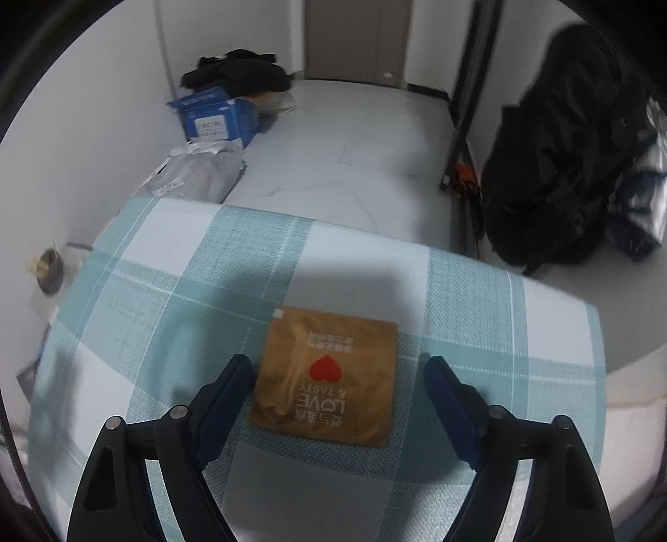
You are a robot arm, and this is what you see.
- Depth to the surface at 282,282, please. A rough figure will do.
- 5 inches
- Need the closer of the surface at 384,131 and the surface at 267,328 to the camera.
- the surface at 267,328
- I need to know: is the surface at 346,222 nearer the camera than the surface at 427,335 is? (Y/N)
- N
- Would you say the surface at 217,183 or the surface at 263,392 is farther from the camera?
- the surface at 217,183
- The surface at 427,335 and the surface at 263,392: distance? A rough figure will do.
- 3 inches
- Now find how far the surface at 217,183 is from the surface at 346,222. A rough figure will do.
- 17 inches
